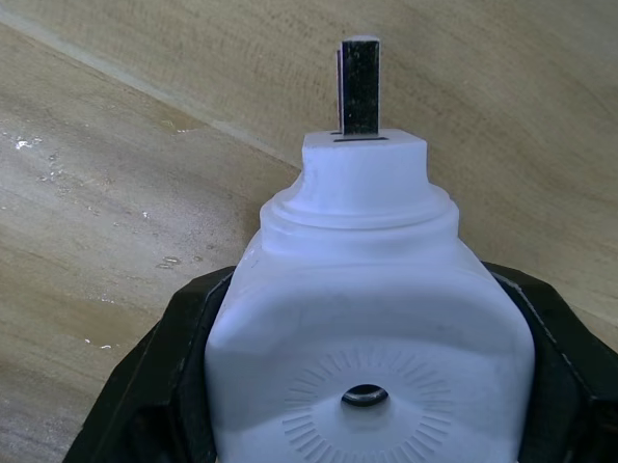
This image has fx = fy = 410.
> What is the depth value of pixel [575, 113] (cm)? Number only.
9.7
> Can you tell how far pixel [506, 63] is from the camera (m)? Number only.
0.094
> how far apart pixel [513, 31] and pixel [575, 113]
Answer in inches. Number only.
1.0
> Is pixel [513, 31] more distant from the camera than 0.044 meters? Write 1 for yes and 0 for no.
1
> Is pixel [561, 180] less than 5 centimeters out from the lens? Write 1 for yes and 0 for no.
0
